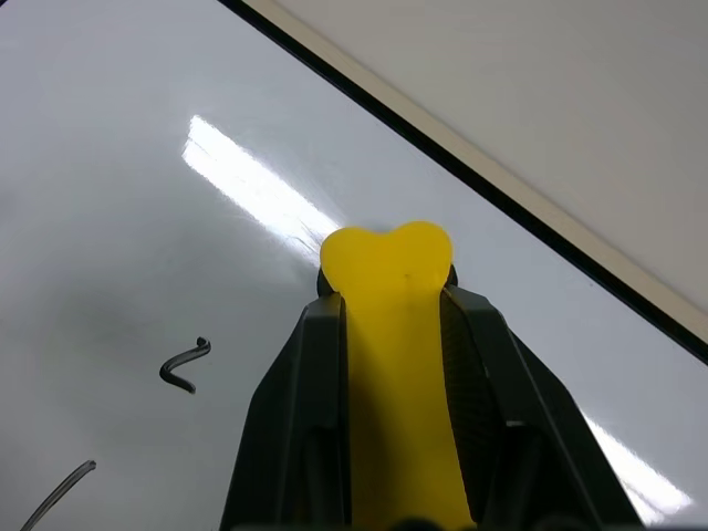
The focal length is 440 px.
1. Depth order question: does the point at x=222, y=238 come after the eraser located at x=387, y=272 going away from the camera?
yes
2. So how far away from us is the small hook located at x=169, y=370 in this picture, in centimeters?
11.9 cm
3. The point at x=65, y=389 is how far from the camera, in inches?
4.7 in
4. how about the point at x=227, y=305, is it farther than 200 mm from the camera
no
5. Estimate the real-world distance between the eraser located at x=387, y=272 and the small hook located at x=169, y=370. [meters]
0.066 m
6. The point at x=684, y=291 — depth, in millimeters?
126 mm
